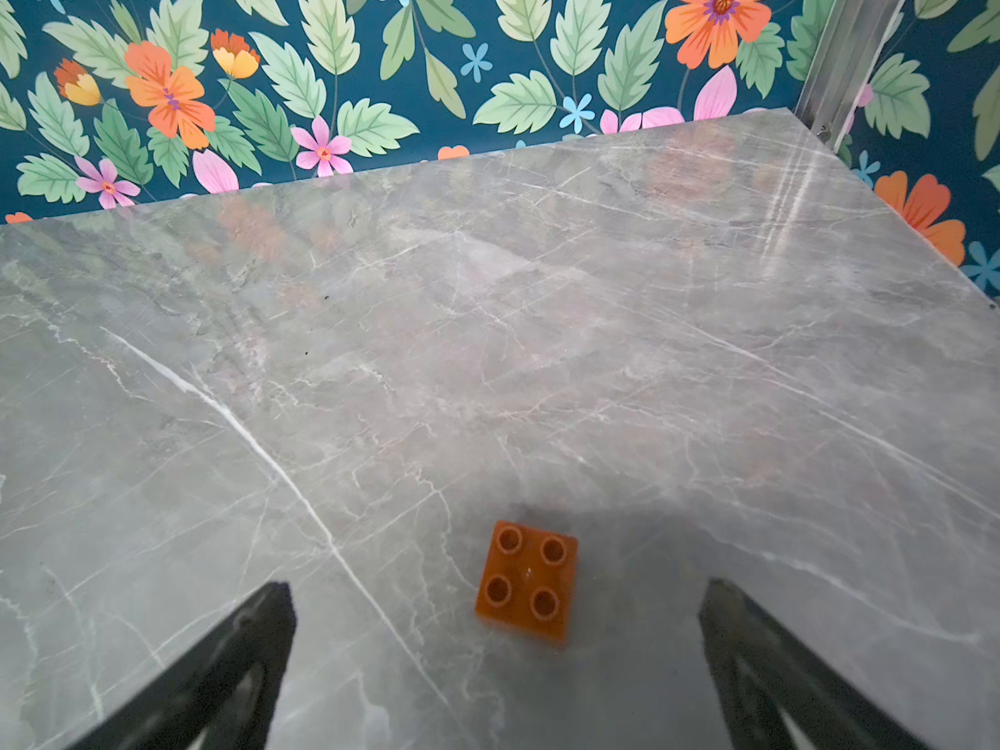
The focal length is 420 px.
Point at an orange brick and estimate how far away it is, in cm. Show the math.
Position in the image: (525, 592)
Edge pixels: (484, 572), (572, 592)
Apparent size = sqrt((572 - 484)**2 + (592 - 572)**2) = 90 px
Actual size ~ 3.2 cm
Depth = focal length * actual size / apparent size = 420 * 3.2 / 90 = 14.9 cm
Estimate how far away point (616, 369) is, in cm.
22.0
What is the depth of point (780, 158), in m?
0.322
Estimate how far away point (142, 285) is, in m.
0.337
